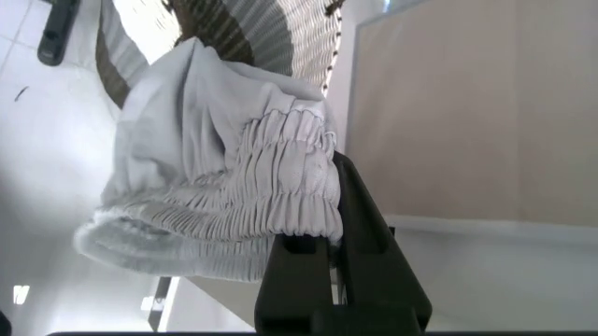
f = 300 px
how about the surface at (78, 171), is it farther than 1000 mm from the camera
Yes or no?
No.
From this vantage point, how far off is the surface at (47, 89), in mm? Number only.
637
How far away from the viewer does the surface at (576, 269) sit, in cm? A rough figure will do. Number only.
69
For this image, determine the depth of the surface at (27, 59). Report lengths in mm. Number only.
620
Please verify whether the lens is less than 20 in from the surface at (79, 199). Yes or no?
No.
